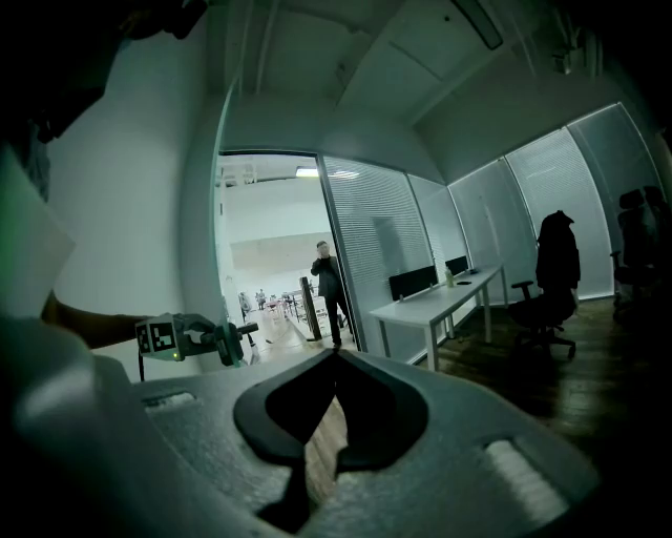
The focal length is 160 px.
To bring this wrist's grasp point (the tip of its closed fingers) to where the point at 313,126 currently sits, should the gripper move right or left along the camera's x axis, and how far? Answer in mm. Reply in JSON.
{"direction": "left", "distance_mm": 261}

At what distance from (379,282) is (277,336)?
2.559 meters

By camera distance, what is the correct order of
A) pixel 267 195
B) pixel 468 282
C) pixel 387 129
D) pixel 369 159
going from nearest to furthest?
pixel 468 282 → pixel 369 159 → pixel 387 129 → pixel 267 195

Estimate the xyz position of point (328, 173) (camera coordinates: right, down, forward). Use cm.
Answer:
(-9.6, -92.0, 138.3)

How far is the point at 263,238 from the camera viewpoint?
9.187 feet

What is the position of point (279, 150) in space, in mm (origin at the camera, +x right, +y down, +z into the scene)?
(-524, -1067, 1177)

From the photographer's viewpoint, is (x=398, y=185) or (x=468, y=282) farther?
(x=398, y=185)

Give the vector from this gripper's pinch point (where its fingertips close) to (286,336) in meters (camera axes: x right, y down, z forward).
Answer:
(-1.067, 1.344, 2.920)

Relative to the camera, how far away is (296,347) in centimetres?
274.4

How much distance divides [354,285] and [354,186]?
99.4 centimetres

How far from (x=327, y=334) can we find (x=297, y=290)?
1.085 metres

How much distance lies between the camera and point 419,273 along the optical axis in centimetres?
159.9

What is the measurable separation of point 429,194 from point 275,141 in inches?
84.95

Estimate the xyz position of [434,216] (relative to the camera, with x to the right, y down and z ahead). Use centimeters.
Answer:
(136.9, -74.5, 198.5)

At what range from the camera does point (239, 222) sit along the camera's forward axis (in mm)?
2658

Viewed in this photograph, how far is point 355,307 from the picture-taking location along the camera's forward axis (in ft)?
4.190

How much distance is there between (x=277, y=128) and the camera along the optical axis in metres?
1.188

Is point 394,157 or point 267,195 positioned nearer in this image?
point 394,157

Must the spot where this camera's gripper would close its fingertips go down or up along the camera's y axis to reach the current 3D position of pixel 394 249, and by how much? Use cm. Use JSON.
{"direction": "up", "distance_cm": 25.6}

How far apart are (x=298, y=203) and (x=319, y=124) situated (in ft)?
6.197

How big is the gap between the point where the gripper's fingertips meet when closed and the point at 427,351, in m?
1.015

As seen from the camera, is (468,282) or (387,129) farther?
(387,129)

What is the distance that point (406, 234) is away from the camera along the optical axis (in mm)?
1686

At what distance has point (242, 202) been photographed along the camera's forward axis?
270.9 cm

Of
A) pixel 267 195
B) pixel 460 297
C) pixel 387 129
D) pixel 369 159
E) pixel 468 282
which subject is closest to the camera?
pixel 460 297

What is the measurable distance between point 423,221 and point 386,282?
106.0 cm

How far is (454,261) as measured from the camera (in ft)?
6.436
